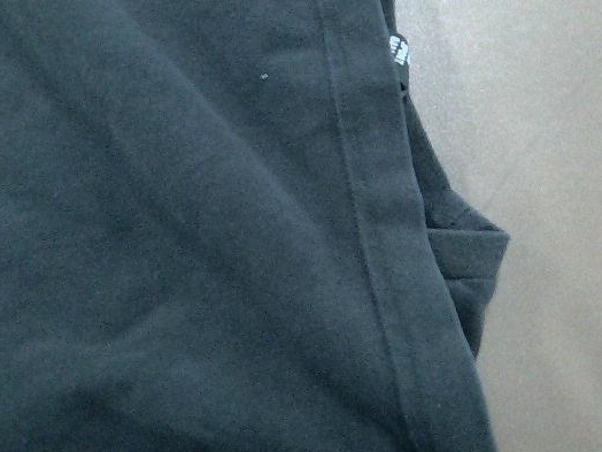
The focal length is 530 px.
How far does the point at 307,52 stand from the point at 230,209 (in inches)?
2.58

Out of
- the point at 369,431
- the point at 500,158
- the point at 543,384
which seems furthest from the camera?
the point at 500,158

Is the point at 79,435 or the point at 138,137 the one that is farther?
the point at 138,137

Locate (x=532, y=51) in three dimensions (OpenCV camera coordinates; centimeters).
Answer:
(8.8, -6.7, 20.4)

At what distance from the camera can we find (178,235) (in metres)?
0.176

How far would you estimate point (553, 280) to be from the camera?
178 millimetres

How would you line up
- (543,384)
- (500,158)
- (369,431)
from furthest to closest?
(500,158) > (543,384) > (369,431)

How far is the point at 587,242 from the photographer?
181 mm

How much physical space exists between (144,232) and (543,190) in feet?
0.457

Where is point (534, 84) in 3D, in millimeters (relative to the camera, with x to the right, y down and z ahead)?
(87, -53, 200)

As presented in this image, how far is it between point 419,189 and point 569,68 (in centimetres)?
7.7

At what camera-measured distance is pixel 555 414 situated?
165mm

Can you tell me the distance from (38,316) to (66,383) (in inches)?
0.96

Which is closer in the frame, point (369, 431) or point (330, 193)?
point (369, 431)

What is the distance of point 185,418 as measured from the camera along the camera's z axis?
15.5 cm

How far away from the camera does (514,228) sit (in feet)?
0.604

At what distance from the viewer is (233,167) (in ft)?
0.577

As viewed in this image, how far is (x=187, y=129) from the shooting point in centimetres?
18.1

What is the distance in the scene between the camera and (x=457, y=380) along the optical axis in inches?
5.51

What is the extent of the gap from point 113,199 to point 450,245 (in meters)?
0.115

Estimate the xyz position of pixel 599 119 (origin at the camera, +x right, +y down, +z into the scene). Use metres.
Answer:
(0.108, -0.039, 0.194)

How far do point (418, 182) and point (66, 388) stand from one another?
0.132 meters
